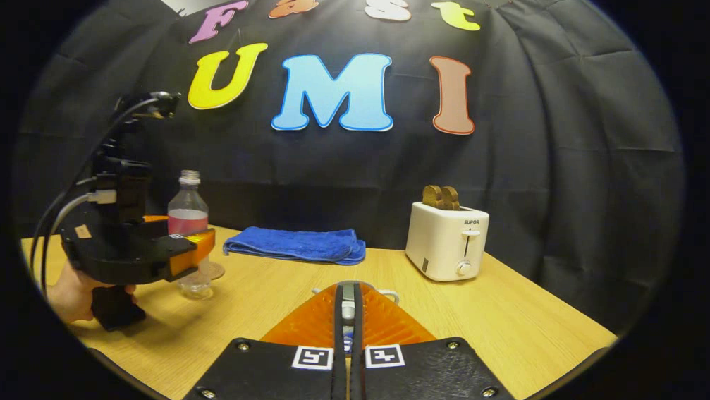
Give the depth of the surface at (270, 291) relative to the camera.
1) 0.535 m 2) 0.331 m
2)
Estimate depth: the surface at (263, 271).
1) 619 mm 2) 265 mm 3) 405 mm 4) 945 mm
3)
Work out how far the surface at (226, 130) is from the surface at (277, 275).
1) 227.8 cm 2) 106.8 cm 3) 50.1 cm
3)
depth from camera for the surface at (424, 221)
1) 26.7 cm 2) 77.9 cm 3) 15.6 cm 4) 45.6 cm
4)
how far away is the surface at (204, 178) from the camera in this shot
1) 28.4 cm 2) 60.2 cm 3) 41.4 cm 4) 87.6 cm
2)
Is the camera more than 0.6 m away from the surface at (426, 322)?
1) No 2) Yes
1)
